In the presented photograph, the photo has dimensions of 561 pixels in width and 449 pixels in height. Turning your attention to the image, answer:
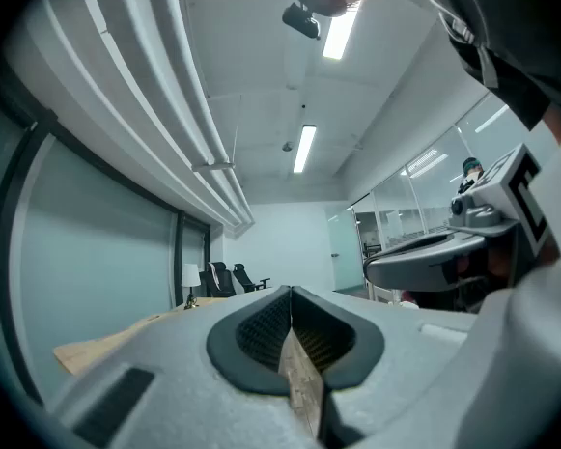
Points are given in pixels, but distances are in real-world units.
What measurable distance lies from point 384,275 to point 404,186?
2.890m

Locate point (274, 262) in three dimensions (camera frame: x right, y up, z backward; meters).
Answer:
(-0.144, -0.914, -3.480)

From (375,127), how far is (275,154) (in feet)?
7.209

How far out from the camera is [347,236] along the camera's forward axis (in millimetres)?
3680

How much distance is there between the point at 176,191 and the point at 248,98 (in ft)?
5.252

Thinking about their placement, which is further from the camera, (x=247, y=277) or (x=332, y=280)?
(x=332, y=280)

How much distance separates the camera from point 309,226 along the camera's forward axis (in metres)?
3.710

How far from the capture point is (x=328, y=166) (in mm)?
3579

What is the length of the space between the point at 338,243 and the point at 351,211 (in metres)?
1.024

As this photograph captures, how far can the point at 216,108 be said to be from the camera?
1718 mm

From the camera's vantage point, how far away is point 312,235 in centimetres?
366.6

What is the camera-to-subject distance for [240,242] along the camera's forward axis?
3.558 m

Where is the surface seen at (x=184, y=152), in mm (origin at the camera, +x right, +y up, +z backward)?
(-838, 614, -1057)

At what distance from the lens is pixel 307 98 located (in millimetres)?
1686

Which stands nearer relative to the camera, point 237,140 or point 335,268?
point 237,140

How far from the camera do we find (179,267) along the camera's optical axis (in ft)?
5.223

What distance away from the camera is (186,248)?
1885 mm

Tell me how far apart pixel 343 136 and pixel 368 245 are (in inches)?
117.01

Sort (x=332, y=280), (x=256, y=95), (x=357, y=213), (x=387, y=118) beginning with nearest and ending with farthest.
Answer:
(x=256, y=95) → (x=387, y=118) → (x=332, y=280) → (x=357, y=213)

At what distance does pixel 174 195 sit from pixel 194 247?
3.249ft

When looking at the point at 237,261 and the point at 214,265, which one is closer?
the point at 214,265

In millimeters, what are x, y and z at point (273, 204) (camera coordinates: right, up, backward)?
(-181, 535, -3801)

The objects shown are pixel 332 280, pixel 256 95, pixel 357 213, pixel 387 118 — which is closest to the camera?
pixel 256 95
